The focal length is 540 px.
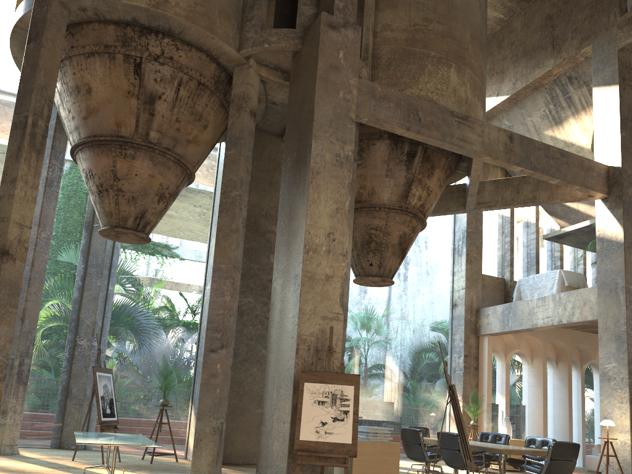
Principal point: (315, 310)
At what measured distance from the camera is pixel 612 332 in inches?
408

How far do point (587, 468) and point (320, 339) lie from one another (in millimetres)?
10757

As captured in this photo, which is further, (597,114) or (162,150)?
(597,114)

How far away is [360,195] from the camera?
1014 cm

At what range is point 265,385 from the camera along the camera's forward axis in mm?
7436

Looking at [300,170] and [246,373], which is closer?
[300,170]

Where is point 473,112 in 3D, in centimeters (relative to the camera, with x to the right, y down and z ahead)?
(288, -362, 992)

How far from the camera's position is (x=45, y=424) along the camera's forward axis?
33679mm

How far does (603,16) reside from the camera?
457 inches

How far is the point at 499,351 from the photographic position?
14843 mm

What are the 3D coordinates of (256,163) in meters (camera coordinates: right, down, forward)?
(-1.16, -2.86, 10.61)

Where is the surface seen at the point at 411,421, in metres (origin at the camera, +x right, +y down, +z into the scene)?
(8.74, 10.16, 49.69)

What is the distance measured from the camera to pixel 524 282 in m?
14.0

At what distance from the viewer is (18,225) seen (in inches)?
269

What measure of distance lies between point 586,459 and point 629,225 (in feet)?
21.8

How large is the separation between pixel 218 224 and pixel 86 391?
4.85 meters

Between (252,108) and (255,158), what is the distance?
212 centimetres

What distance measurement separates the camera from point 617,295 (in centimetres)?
1038

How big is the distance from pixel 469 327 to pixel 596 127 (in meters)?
5.55

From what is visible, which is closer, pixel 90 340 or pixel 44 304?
pixel 90 340

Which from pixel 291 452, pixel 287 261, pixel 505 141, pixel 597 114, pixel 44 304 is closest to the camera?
pixel 291 452

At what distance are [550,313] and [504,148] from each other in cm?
433

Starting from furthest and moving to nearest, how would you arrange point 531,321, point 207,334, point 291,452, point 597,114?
point 531,321 > point 597,114 > point 207,334 > point 291,452
